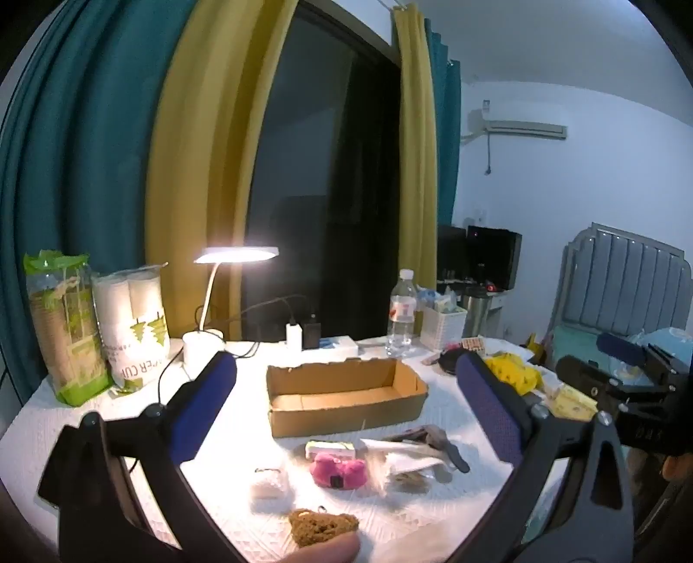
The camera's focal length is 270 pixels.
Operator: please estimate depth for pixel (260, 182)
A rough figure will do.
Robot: From the lens, pixel (260, 182) is about 88 cm away.
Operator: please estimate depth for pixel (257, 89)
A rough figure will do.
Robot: From the lens, pixel (257, 89) is about 56 cm away.
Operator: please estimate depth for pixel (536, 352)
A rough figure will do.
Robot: From the lens, pixel (536, 352) is about 168 cm away.
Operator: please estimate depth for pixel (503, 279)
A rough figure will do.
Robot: From the lens, pixel (503, 279) is about 173 cm away.
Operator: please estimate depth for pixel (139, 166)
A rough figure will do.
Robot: From the lens, pixel (139, 166) is about 47 cm away.
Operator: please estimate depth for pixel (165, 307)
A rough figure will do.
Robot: From the lens, pixel (165, 307) is about 57 cm away.
